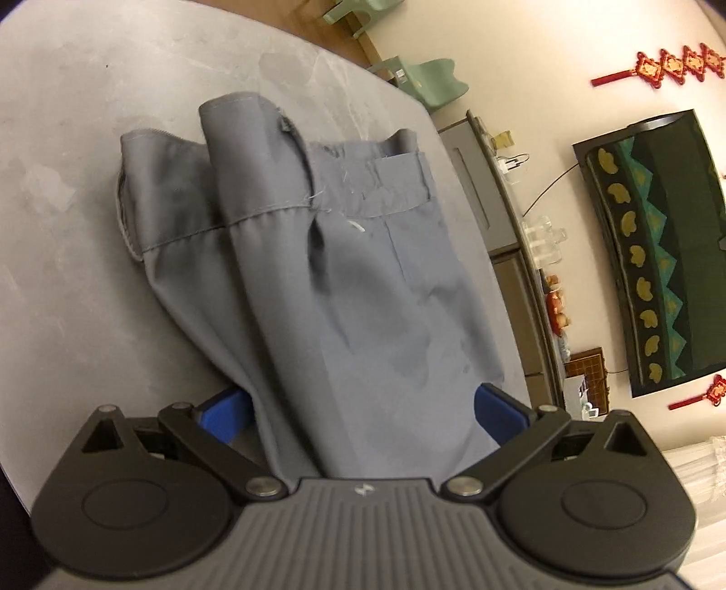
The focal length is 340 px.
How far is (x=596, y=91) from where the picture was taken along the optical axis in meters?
1.17

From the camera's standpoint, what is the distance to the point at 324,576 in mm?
42

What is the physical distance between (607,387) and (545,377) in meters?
0.61

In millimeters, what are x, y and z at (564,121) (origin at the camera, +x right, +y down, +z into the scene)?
(1018, -979, 1323)

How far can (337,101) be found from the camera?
29.1 cm

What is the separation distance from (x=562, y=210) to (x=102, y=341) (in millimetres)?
1863

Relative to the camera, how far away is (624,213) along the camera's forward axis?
1.25 metres

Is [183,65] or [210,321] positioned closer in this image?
[210,321]

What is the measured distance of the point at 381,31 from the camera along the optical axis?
156.3 centimetres

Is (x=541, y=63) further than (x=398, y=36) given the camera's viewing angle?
No

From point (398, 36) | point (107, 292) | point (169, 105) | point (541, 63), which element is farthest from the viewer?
point (398, 36)

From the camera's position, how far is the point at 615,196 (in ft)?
4.12

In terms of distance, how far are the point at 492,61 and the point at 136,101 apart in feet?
6.32

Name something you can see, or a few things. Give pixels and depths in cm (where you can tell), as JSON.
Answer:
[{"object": "sideboard", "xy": [512, 255], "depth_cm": 138.6}, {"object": "grey marble table", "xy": [68, 281]}, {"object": "dark wall panel", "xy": [657, 255]}]

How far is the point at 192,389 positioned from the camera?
133 mm

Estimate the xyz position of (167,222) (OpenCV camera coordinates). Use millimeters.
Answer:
(-81, -37, 119)

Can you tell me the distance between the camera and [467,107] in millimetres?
1533

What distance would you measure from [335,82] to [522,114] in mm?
1607
